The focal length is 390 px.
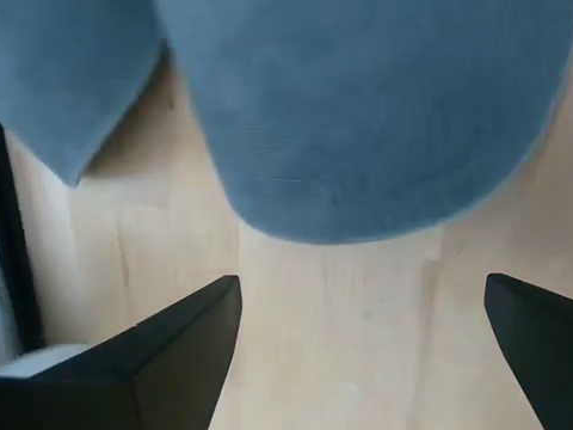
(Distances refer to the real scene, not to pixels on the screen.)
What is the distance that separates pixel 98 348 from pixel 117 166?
0.18 m

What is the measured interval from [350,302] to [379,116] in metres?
0.09

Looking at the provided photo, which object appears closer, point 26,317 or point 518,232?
point 518,232

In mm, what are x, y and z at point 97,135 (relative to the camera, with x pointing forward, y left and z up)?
(192, 89, 38)

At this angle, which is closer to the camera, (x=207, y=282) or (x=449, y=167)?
(x=449, y=167)

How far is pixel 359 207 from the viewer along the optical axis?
0.11 metres

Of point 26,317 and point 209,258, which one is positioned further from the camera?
point 26,317

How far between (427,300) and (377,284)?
2.1 cm

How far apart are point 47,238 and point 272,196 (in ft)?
0.79

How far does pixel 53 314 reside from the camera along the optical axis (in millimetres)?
323

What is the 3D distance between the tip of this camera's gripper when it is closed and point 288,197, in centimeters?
3.4

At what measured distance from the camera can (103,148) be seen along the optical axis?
0.23 metres

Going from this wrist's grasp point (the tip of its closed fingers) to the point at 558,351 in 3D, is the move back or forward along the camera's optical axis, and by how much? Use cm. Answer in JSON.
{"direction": "back", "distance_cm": 3.6}

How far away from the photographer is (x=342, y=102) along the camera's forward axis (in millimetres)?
97

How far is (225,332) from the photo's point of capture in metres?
0.10

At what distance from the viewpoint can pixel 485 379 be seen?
0.461 ft

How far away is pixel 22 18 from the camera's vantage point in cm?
16.5

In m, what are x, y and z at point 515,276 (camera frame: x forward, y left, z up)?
(0.125, -0.078, -0.021)

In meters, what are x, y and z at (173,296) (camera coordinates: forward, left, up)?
(0.232, 0.065, -0.048)

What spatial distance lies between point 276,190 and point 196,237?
9.9 centimetres

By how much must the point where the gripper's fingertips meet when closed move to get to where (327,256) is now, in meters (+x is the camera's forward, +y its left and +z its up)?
(0.057, 0.003, 0.002)

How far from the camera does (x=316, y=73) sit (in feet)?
0.32

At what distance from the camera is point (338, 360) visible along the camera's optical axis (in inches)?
6.97

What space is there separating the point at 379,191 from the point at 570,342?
5.7cm

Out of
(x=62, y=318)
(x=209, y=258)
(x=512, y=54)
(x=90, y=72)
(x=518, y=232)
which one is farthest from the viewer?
(x=62, y=318)

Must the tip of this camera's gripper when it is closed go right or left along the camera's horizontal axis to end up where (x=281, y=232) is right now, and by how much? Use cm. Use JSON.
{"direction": "left", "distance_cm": 2.2}

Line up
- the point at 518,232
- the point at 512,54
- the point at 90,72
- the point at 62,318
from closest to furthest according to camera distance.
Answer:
1. the point at 512,54
2. the point at 518,232
3. the point at 90,72
4. the point at 62,318
